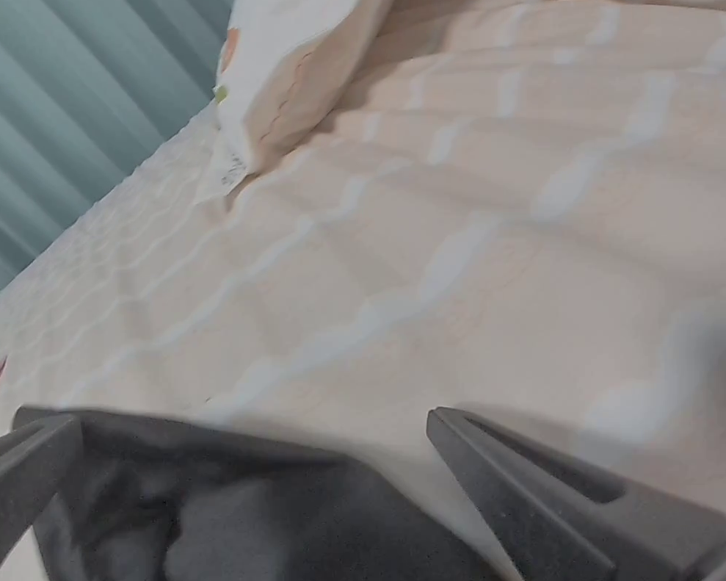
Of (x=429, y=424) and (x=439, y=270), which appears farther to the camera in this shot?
(x=439, y=270)

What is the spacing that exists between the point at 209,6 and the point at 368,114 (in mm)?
1092

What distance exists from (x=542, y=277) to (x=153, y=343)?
0.664ft

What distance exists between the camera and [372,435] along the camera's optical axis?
116 millimetres

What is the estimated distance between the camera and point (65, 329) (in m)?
0.303

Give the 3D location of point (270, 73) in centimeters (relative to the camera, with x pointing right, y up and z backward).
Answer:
(-6.1, 15.8, -24.5)

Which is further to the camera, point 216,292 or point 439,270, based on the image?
point 216,292

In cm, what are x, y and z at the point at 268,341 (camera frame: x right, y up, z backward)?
(-4.0, -2.3, -16.4)

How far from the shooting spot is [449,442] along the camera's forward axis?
0.096m

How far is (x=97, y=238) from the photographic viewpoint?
0.487 metres

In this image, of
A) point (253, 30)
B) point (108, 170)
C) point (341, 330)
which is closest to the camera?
point (341, 330)

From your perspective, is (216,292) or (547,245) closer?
(547,245)

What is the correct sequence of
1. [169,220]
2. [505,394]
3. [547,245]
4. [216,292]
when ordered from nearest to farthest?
[505,394]
[547,245]
[216,292]
[169,220]

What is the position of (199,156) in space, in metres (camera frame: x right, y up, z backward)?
(-0.208, 0.174, -0.443)

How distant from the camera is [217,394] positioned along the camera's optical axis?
0.512 feet

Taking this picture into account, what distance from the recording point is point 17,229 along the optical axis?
1.081 m

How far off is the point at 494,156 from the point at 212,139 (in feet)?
1.372

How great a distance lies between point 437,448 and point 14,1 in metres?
1.505

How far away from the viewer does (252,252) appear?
0.712ft

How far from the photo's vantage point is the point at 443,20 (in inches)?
11.67

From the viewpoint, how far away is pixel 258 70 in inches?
10.00

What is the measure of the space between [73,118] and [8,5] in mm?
461

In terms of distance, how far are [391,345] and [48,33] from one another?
1.401m
